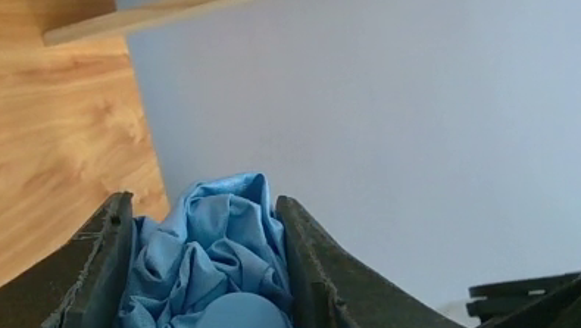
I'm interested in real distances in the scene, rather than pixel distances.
dist the spot at pixel 34,299 to the spot at pixel 311,131	0.757 meters
the spot at pixel 572,6 depth from viewpoint	0.756 meters
the spot at pixel 311,131 camera distance	0.835 meters
lens-to-spot at pixel 202,128 distance	0.855 meters
nearer of the spot at pixel 96,80 and the spot at pixel 578,309	The spot at pixel 578,309
more distant of the spot at pixel 184,161 / the spot at pixel 34,299	The spot at pixel 184,161
